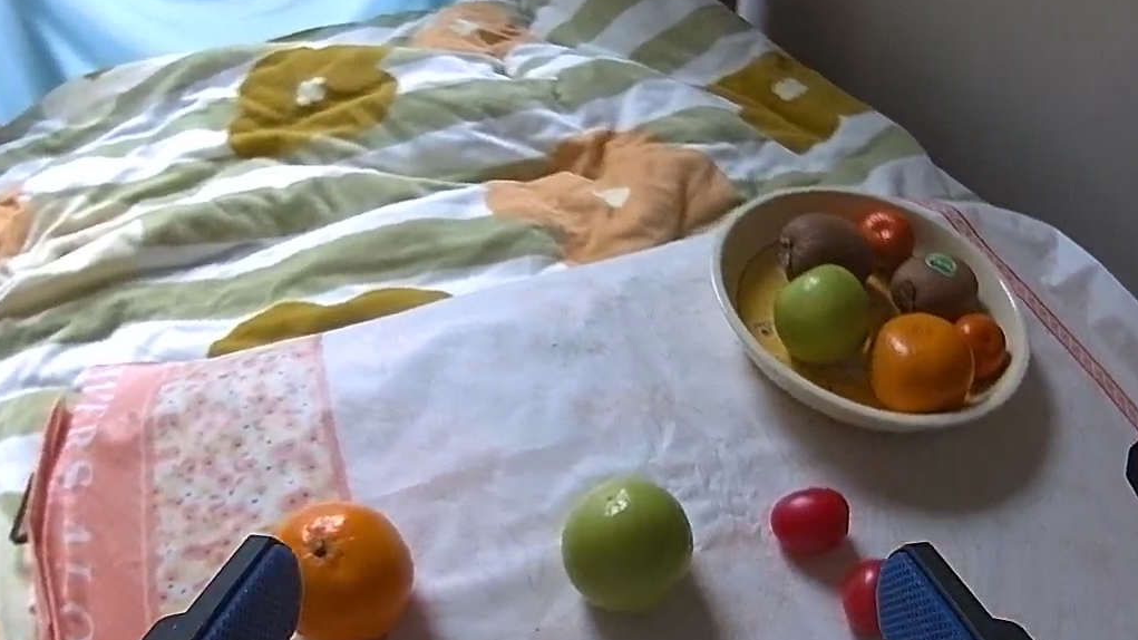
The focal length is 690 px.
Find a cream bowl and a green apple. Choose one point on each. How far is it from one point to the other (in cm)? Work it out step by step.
Cream bowl: pixel (1017, 323), depth ≈ 35.4 cm
Green apple: pixel (626, 543), depth ≈ 25.0 cm
Gap in the image plane ≈ 25.6 cm
Depth gap = 35.4 - 25.0 = 10.4 cm
Straight-line distance = √(gap in the image plane² + depth gap²) = √(25.6² + 10.4²) = 27.6 cm
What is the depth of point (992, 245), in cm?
45.6
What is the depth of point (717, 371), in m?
0.37
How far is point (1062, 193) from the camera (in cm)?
82.6
